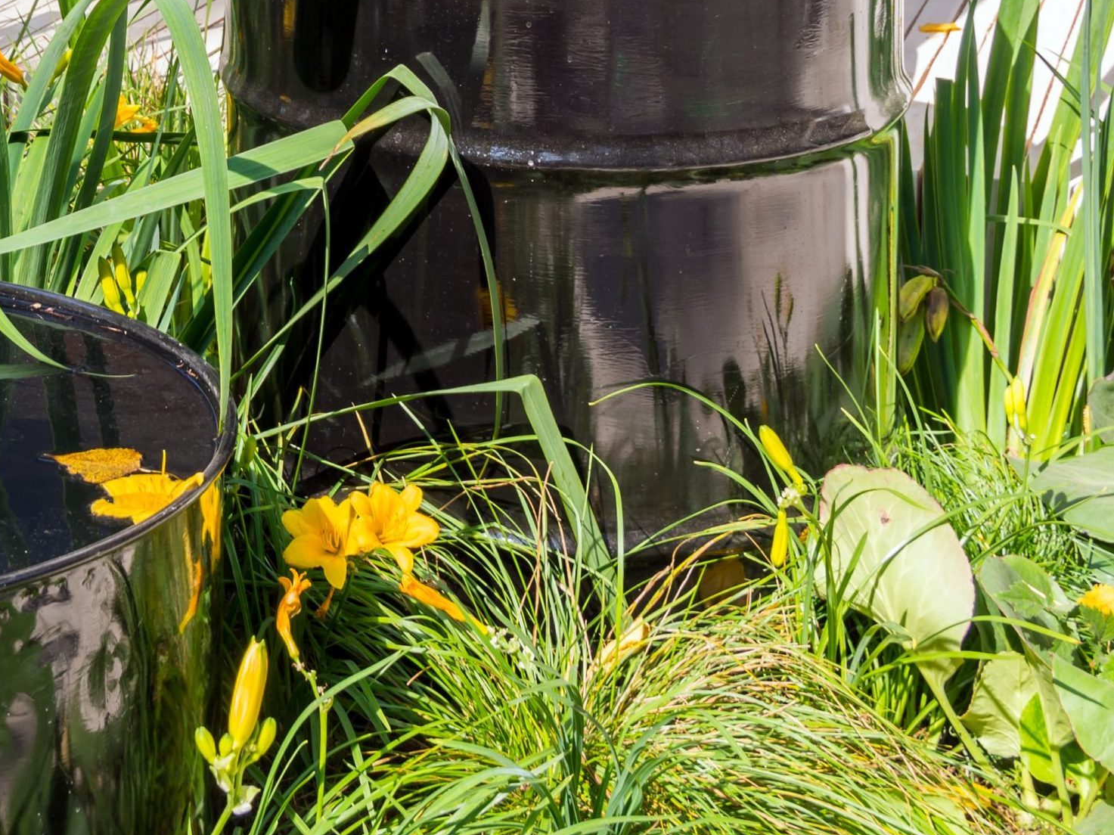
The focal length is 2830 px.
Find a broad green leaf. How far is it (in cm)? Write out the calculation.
Location: (899, 562)
Opposite edges: (842, 465), (958, 665)
Span in the image = sqrt((958 - 842)**2 + (665 - 465)**2) = 231 px
Real span ~ 16.7 cm
Depth = focal length * real span / span in the image = 2830 * 16.7 / 231 = 204.6 cm
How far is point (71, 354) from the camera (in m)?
1.815
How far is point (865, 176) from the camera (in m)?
2.114
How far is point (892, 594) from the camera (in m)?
2.038
